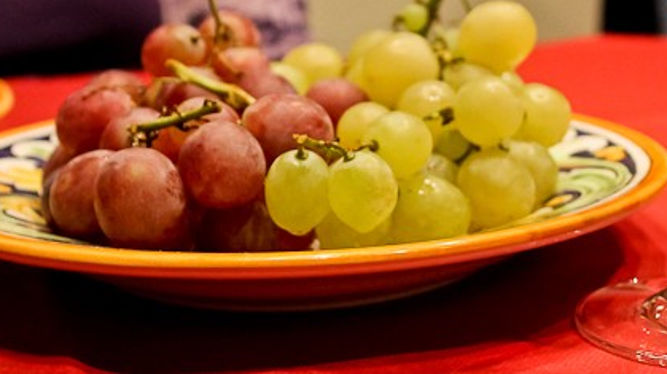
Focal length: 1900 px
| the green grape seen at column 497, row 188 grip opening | 0.9 inches. |
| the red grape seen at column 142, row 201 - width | 1.0 inches. |
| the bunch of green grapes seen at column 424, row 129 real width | 3.6 inches. |
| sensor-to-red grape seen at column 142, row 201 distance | 20.0 inches. |
